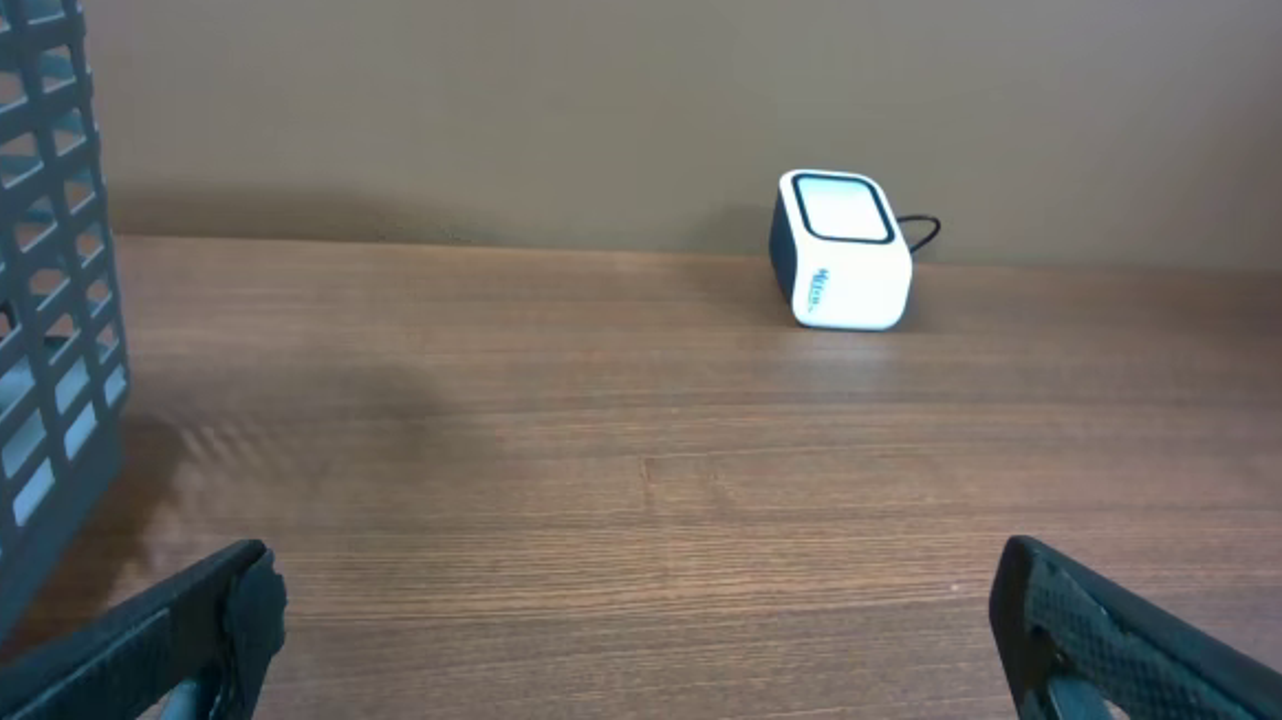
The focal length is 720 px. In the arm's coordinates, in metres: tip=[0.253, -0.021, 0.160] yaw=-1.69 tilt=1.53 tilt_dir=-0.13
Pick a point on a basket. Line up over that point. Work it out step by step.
Basket: at (27, 320)
Where the gripper would land: below the picture
Error right in the picture ≈ -0.206 m
Error up in the picture ≈ 0.151 m
Picture right, in the arm's axes = (cos(yaw), sin(yaw)) = (cos(-1.69), sin(-1.69)) = (-0.119, -0.993)
Picture up, in the arm's axes = (-sin(yaw), cos(yaw)) = (0.993, -0.119)
Move = error right × picture right + error up × picture up = -0.206 × (-0.119, -0.993) + 0.151 × (0.993, -0.119) = (0.174, 0.187) m
Goal = tip + move = (0.253, -0.021) + (0.174, 0.187) = (0.427, 0.166) m
Length of the move = √(0.174² + 0.187²) = 0.255 m
Lined up before moving (within 0.02 m)? 0.255 ≥ 0.02, so no
